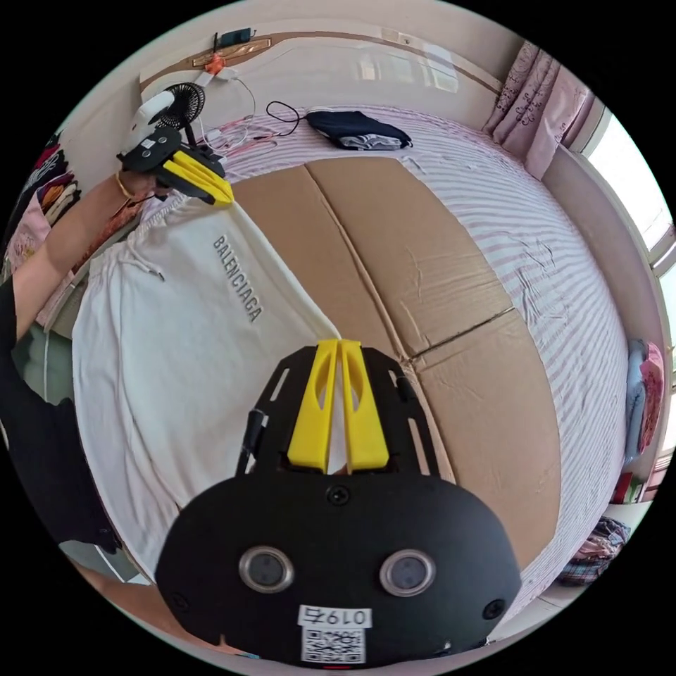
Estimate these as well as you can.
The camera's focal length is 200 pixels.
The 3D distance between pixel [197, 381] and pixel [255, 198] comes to 37 cm.
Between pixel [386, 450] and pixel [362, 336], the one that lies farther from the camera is pixel [362, 336].
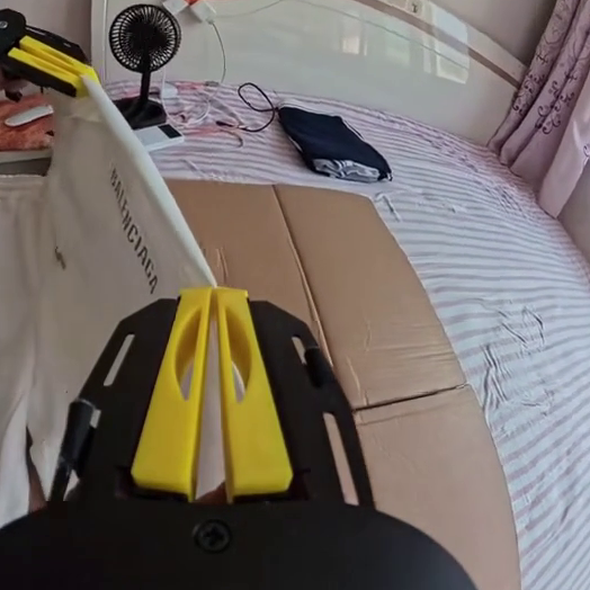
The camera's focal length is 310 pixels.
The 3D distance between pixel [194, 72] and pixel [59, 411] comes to 117 cm.
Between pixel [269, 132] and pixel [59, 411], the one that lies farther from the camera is pixel [269, 132].
